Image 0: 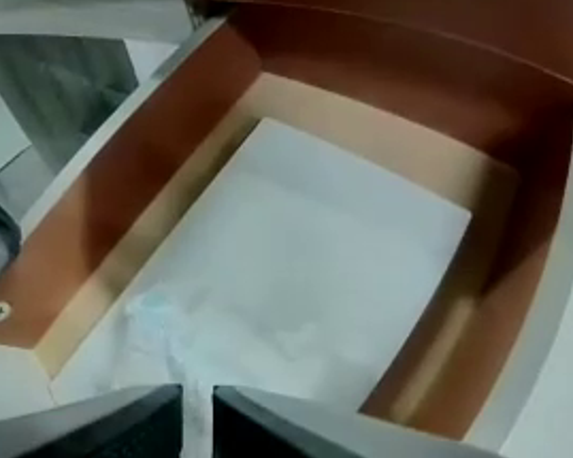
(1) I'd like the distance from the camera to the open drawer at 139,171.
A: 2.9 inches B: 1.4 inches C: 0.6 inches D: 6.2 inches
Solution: D
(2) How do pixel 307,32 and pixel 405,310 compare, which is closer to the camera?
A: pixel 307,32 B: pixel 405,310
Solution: B
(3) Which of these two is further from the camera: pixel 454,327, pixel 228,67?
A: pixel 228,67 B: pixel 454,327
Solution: A
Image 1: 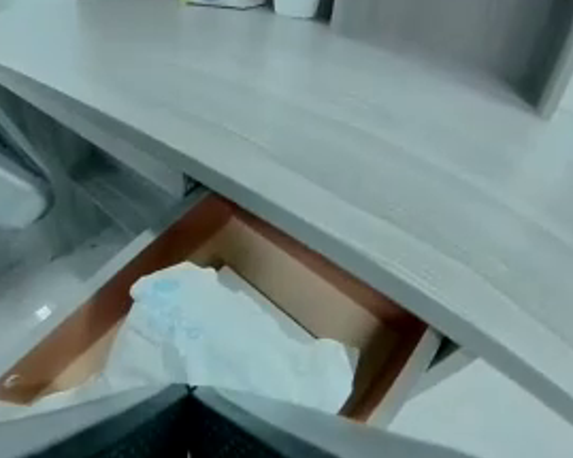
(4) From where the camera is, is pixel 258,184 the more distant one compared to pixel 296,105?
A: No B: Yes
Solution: A
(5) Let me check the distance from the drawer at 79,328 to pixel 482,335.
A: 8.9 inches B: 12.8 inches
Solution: A
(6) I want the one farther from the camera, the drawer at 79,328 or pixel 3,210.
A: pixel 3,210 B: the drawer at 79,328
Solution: B
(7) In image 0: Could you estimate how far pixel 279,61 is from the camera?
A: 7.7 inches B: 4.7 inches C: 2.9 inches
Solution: A
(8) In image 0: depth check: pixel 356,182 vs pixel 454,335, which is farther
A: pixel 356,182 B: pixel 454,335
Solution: A
